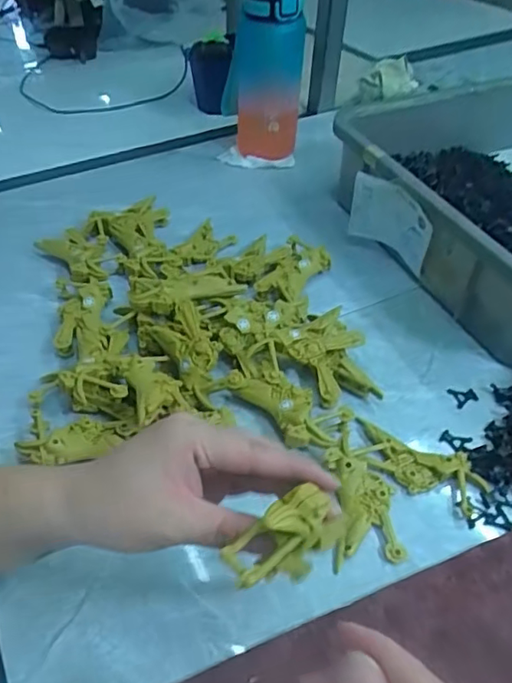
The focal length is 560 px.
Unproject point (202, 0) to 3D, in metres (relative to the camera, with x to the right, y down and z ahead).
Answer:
(-0.113, -0.697, 1.192)

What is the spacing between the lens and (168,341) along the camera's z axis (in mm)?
477

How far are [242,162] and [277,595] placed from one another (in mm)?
585

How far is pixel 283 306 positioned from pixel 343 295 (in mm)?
89

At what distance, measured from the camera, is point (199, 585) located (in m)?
0.357

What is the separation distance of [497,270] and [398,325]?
106mm

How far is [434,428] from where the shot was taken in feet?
1.504

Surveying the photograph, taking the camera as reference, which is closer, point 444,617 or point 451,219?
point 444,617

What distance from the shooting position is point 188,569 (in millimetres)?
361

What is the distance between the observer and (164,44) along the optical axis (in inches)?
45.90

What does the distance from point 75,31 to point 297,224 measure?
785mm

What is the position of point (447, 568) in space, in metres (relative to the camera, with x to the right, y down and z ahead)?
(0.124, 0.149, 0.366)

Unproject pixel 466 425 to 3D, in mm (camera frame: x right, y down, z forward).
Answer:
(168, 68, 461)

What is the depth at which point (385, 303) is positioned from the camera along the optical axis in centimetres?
58.0

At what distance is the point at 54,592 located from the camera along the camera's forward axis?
1.137 feet

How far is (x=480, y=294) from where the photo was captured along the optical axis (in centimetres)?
50.5

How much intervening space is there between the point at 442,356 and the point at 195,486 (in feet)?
1.077

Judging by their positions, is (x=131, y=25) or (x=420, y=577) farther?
(x=131, y=25)

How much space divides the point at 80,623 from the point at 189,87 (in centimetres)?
85.8

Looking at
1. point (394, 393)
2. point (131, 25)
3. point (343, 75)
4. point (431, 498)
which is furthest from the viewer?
point (131, 25)

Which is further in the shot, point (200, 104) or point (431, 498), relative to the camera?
point (200, 104)

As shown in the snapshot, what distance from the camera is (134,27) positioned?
110.7cm

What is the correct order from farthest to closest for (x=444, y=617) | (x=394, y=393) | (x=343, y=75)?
(x=343, y=75)
(x=394, y=393)
(x=444, y=617)
